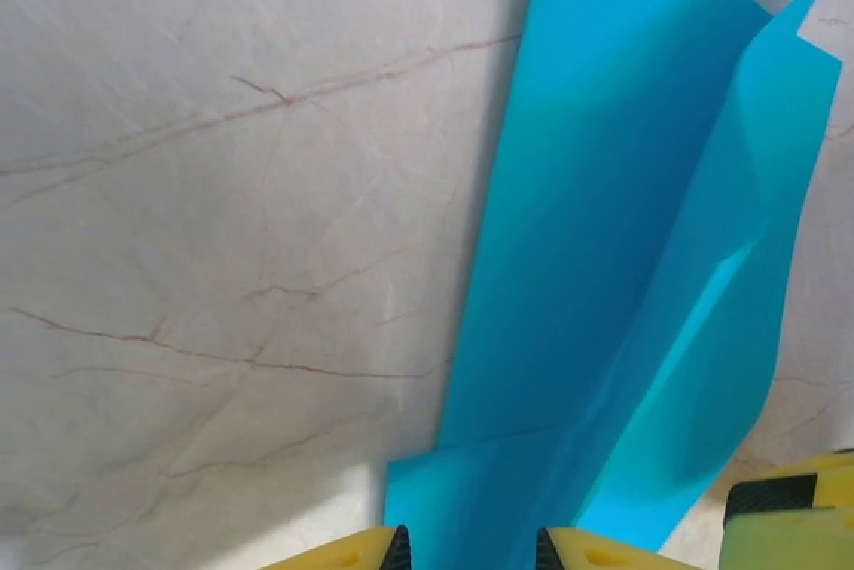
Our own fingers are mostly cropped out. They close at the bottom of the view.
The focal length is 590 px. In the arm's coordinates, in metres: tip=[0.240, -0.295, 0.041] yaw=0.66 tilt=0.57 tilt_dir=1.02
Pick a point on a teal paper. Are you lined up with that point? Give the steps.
Teal paper: pixel (659, 145)
Where the gripper would land: (410, 495)
Offset right in the picture ≈ 0.058 m
Offset up in the picture ≈ 0.065 m
Picture right, in the arm's axes = (cos(yaw), sin(yaw)) = (cos(0.66), sin(0.66)) = (0.790, 0.613)
Picture up, in the arm's axes = (-sin(yaw), cos(yaw)) = (-0.613, 0.790)
Move = offset right × picture right + offset up × picture up = 0.058 × (0.790, 0.613) + 0.065 × (-0.613, 0.790) = (0.006, 0.087) m
Target = tip + move = (0.240, -0.295) + (0.006, 0.087) = (0.246, -0.208) m
Distance to move = √(0.006² + 0.087²) = 0.087 m
Lined up (within 0.02 m)? 0.087 ≥ 0.02, so no
